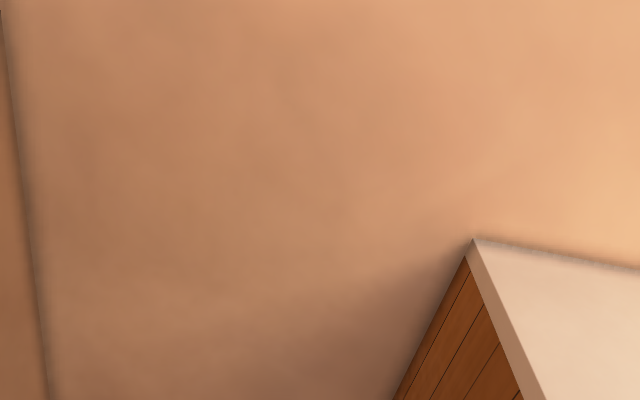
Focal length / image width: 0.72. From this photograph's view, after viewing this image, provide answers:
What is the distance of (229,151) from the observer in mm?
747

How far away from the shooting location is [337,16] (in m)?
0.637

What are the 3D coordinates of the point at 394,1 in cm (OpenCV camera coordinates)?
(10.1, -26.8, 62.7)

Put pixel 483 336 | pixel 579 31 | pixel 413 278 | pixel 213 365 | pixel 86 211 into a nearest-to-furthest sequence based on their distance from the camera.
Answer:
pixel 579 31, pixel 483 336, pixel 86 211, pixel 413 278, pixel 213 365

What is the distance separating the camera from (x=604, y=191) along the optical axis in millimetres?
781

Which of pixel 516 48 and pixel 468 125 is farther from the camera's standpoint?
pixel 468 125

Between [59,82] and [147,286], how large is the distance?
0.406m

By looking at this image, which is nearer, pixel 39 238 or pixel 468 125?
pixel 468 125

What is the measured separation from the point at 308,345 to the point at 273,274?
0.680ft

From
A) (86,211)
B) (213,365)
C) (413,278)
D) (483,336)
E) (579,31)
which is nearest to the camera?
(579,31)

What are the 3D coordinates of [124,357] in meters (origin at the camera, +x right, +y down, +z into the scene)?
(-0.426, 0.343, 1.011)

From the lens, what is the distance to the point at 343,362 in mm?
1015

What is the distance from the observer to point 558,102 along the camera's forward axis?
2.296ft

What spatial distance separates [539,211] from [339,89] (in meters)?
0.412

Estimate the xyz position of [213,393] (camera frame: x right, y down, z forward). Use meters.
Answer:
(-0.247, 0.448, 1.075)

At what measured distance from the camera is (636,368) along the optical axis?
0.640 meters

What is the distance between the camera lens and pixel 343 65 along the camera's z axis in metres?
0.673

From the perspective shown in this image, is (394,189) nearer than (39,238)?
Yes

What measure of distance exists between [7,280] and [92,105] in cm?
34.9

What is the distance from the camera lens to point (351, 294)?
0.909 metres

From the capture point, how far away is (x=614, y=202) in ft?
2.601

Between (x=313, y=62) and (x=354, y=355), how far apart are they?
63.5 cm

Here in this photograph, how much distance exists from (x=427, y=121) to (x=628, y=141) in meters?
0.323
